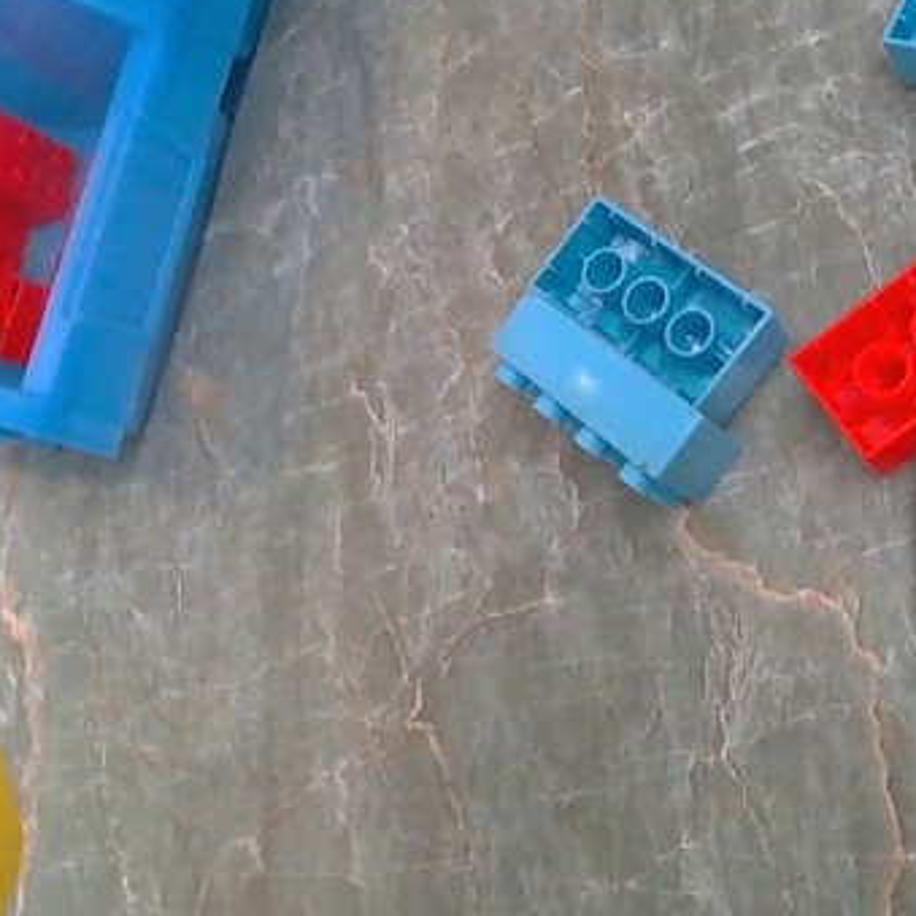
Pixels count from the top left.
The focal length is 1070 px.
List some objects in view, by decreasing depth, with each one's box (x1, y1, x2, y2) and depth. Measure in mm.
blue toy brick: [532, 200, 786, 424]; 274 mm
blue toy brick: [494, 292, 740, 505]; 262 mm

